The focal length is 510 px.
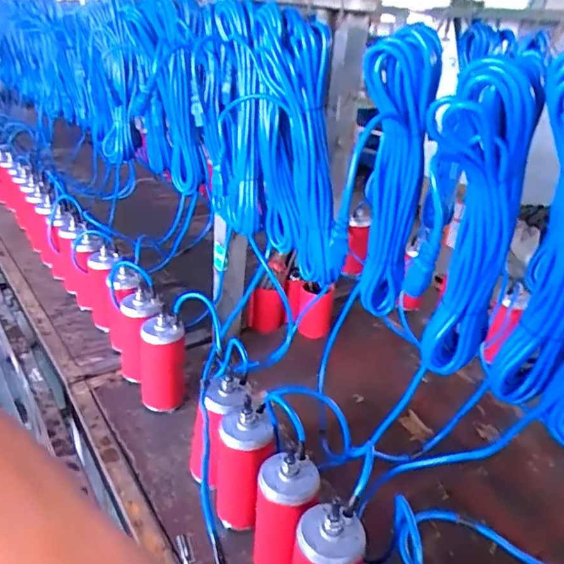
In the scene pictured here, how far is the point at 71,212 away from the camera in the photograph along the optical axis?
1.31 meters

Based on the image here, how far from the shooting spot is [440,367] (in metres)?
0.61

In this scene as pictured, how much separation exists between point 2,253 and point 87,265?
526 millimetres

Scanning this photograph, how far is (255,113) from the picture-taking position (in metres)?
0.75

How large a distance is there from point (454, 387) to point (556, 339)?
0.54 m

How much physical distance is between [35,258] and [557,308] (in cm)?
142.3

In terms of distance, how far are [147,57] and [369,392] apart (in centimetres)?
84.0

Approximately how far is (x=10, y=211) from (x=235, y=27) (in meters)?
1.44

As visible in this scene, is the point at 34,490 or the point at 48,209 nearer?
the point at 34,490

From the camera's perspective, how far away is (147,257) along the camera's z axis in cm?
120.1

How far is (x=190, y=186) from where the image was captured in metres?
1.04

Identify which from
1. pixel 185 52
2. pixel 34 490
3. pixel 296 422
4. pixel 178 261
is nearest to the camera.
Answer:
pixel 34 490

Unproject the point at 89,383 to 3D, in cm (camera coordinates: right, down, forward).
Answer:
(-38.4, 20.3, 101.4)

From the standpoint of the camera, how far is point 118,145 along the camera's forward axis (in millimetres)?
1263

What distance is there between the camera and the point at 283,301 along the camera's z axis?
1.17 m

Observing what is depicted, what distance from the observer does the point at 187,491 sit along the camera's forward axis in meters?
0.80

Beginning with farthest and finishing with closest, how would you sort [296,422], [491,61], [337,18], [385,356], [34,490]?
[385,356], [337,18], [296,422], [491,61], [34,490]

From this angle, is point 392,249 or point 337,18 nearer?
point 392,249

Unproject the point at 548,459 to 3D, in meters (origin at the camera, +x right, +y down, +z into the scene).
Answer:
(0.469, 0.312, 0.897)

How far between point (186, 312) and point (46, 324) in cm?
36.3

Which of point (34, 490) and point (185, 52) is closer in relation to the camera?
point (34, 490)

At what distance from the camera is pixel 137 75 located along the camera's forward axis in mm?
1106

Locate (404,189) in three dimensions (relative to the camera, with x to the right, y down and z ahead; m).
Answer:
(0.143, -0.107, 0.597)
